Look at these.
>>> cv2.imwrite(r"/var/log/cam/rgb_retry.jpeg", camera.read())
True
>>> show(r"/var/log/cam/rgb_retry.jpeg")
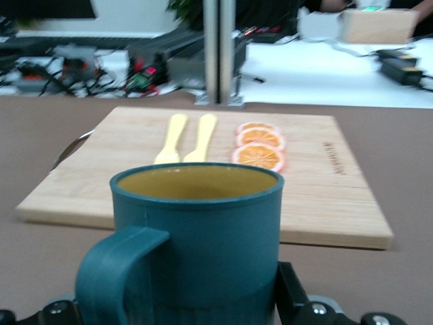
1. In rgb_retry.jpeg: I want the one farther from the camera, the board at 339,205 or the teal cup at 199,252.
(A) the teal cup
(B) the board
(B) the board
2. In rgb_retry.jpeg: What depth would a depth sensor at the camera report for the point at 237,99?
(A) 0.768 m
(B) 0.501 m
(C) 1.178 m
(B) 0.501 m
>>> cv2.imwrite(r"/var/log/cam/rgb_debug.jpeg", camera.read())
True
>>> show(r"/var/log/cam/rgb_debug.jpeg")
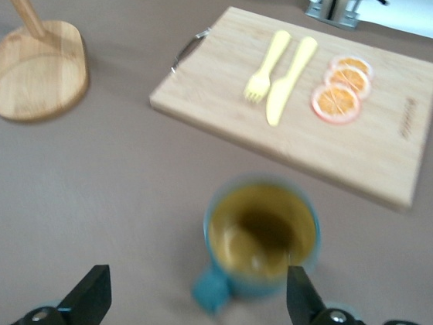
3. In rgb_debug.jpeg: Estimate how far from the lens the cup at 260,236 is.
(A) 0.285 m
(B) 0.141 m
(A) 0.285 m
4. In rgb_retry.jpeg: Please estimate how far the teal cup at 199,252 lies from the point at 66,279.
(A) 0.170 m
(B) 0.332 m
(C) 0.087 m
(A) 0.170 m
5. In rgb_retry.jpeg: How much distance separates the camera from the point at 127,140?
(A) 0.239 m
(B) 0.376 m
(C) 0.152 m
(B) 0.376 m
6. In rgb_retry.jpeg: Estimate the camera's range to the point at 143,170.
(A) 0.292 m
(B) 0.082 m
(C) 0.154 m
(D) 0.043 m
(C) 0.154 m
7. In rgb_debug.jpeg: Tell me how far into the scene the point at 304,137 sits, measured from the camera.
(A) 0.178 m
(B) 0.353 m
(B) 0.353 m
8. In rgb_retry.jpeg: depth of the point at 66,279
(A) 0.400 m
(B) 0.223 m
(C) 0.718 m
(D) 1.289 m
(B) 0.223 m
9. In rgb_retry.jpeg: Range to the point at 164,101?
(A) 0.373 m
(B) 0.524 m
(B) 0.524 m
